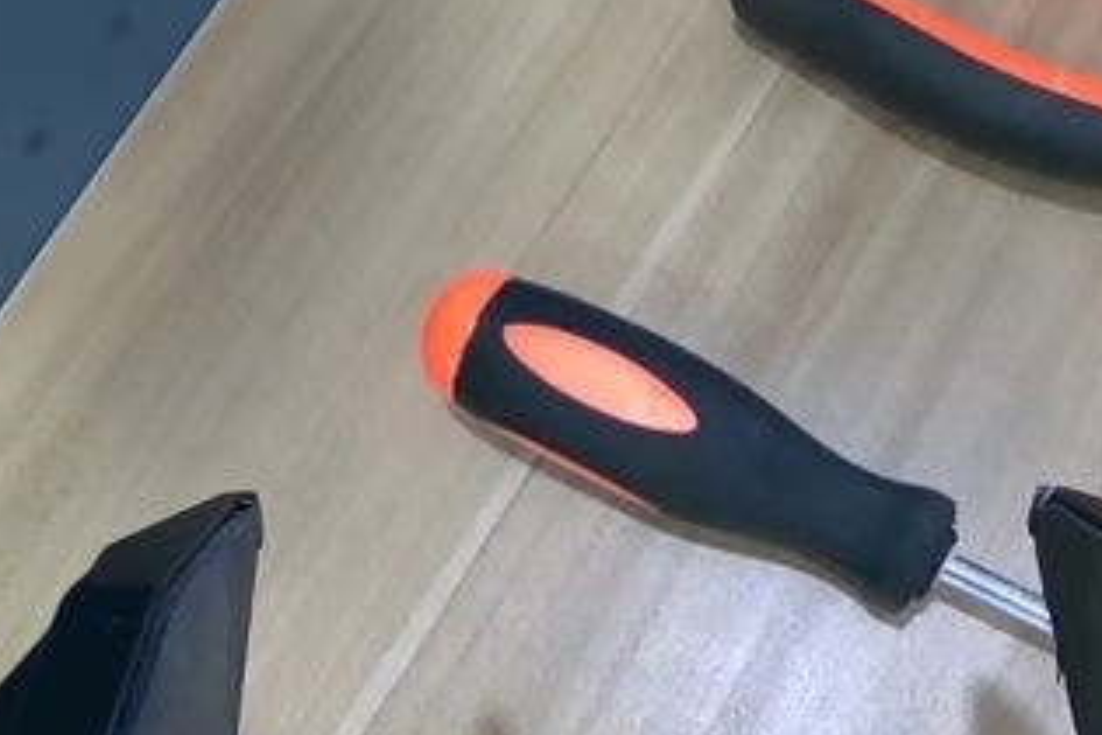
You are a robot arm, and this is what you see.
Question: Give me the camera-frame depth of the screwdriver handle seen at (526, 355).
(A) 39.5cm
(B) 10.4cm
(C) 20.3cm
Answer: (C) 20.3cm

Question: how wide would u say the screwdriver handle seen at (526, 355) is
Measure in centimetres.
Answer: 2.2cm

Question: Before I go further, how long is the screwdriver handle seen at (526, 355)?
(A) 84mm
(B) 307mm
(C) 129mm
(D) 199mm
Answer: (A) 84mm

